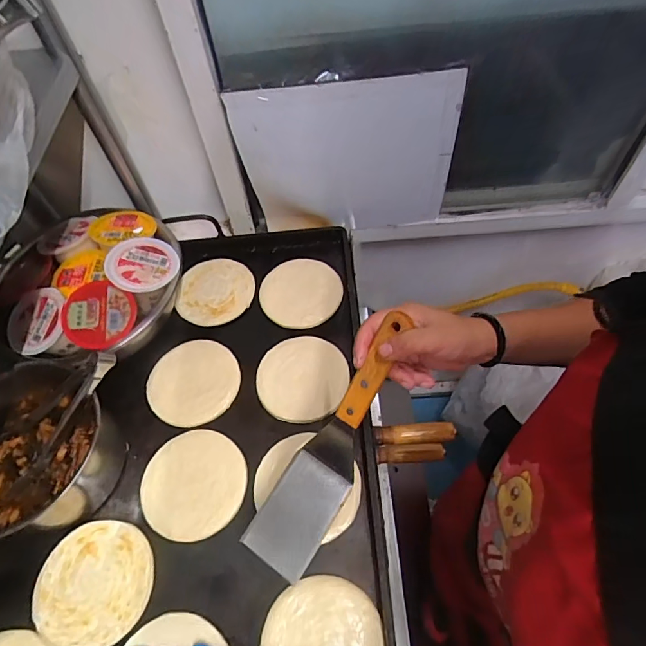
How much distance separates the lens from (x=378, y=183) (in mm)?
727

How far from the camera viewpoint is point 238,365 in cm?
60.9

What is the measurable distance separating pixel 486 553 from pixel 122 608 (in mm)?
378

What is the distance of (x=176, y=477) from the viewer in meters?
0.528

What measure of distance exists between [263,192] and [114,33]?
279mm

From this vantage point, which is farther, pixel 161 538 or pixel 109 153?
pixel 109 153

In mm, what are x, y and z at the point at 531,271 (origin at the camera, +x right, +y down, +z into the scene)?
(470, -117, 981)

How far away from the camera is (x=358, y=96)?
0.584 m

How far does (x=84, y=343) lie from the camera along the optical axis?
541 mm

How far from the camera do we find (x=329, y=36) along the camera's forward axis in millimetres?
539

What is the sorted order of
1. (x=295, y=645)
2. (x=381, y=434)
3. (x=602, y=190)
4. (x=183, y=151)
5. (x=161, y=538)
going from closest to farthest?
(x=295, y=645), (x=161, y=538), (x=381, y=434), (x=183, y=151), (x=602, y=190)

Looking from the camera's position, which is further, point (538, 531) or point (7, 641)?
point (7, 641)

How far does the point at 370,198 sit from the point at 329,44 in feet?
0.833

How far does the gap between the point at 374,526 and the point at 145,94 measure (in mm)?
618

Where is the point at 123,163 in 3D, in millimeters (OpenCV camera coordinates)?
(-291, -233, 638)

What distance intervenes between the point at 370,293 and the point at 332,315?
0.368 meters

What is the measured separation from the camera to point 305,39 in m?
0.540

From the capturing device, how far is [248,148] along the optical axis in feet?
2.100

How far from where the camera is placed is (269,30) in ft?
1.717

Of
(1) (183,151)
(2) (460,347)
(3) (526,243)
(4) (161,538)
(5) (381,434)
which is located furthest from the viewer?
(3) (526,243)

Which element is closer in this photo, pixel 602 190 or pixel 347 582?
pixel 347 582

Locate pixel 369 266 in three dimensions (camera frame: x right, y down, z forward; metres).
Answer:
(0.100, -0.120, 0.933)

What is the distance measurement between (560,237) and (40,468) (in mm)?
977
